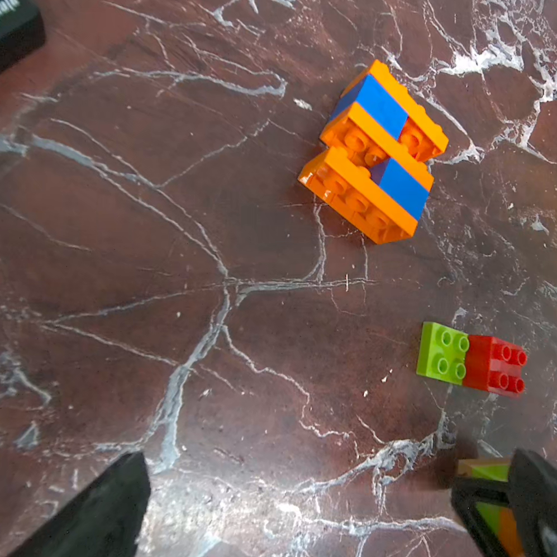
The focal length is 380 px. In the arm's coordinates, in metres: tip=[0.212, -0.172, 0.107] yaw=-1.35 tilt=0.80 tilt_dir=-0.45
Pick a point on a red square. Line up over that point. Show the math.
Red square: at (496, 366)
Where the gripper would land: (215, 394)
Gap right in the picture ≈ 0.166 m
Gap up in the picture ≈ 0.003 m
Picture right, in the arm's axes = (cos(yaw), sin(yaw)) = (cos(-1.35), sin(-1.35)) = (0.219, -0.976)
Picture up, in the arm's axes = (-sin(yaw), cos(yaw)) = (0.976, 0.219)
Move = gap right × picture right + gap up × picture up = 0.166 × (0.219, -0.976) + 0.003 × (0.976, 0.219) = (0.039, -0.161) m
Target = tip + move = (0.212, -0.172) + (0.039, -0.161) = (0.251, -0.333) m
Distance to move = √(0.039² + (-0.161)²) = 0.166 m
Lined up to begin with (within 0.02 m)? 0.166 ≥ 0.02, so no
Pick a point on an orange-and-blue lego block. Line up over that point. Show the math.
Orange-and-blue lego block: at (372, 153)
Where the gripper would land: (215, 394)
Gap right in the picture ≈ 0.078 m
Gap up in the picture ≈ 0.118 m
Picture right, in the arm's axes = (cos(yaw), sin(yaw)) = (cos(-1.35), sin(-1.35)) = (0.219, -0.976)
Picture up, in the arm's axes = (-sin(yaw), cos(yaw)) = (0.976, 0.219)
Move = gap right × picture right + gap up × picture up = 0.078 × (0.219, -0.976) + 0.118 × (0.976, 0.219) = (0.132, -0.050) m
Target = tip + move = (0.212, -0.172) + (0.132, -0.050) = (0.344, -0.222) m
Distance to move = √(0.132² + (-0.050)²) = 0.141 m
Lined up to begin with (within 0.02 m)? 0.141 ≥ 0.02, so no
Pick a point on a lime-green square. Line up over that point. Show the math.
Lime-green square: at (443, 353)
Where the gripper would land: (215, 394)
Gap right in the picture ≈ 0.140 m
Gap up in the picture ≈ 0.011 m
Picture right, in the arm's axes = (cos(yaw), sin(yaw)) = (cos(-1.35), sin(-1.35)) = (0.219, -0.976)
Picture up, in the arm's axes = (-sin(yaw), cos(yaw)) = (0.976, 0.219)
Move = gap right × picture right + gap up × picture up = 0.140 × (0.219, -0.976) + 0.011 × (0.976, 0.219) = (0.041, -0.134) m
Target = tip + move = (0.212, -0.172) + (0.041, -0.134) = (0.253, -0.306) m
Distance to move = √(0.041² + (-0.134)²) = 0.140 m
Lined up to begin with (within 0.02 m)? 0.140 ≥ 0.02, so no
